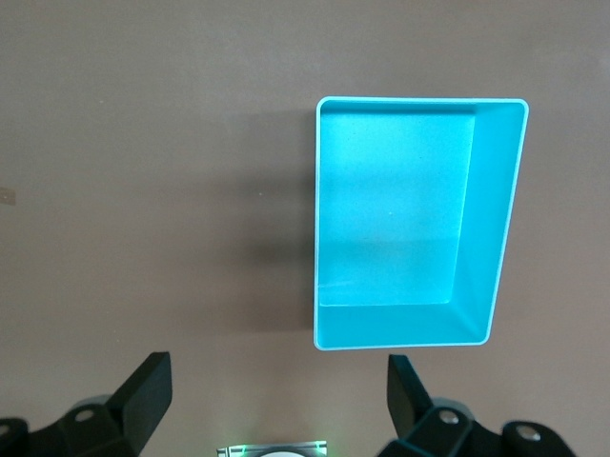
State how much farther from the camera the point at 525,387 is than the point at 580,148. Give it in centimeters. Relative to the camera, the point at 525,387 is deeper than the point at 580,148 by 12.6 centimetres.
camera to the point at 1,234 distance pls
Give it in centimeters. The depth of the point at 1,234 is 52.0 centimetres.
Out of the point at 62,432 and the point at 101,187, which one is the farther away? Of the two, the point at 62,432 and the point at 101,187, the farther is the point at 101,187.
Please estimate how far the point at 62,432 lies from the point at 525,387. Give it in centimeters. The direct distance between the point at 62,432 and the point at 525,387 works out to 76.1 centimetres.
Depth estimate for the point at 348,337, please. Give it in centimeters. The camera is separated from the point at 348,337 by 50.8 centimetres.
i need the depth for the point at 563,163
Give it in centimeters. The camera sees the point at 563,163 at a depth of 54.0 centimetres.
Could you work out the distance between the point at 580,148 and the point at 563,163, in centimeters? A string stretched from the point at 580,148 to the point at 563,163 would measure 3.1 centimetres.
